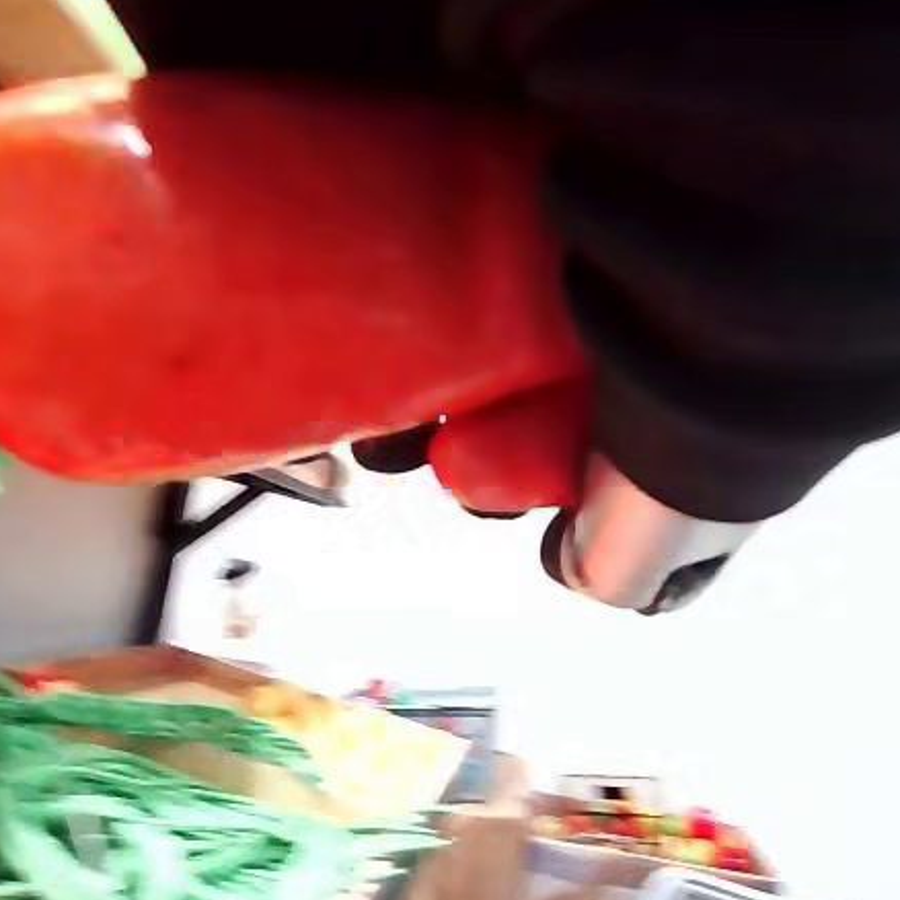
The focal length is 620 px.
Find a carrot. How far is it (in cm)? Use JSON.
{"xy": [206, 272], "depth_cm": 6.9}
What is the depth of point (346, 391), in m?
0.079
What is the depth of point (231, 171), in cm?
6.9
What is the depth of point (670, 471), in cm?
7.5
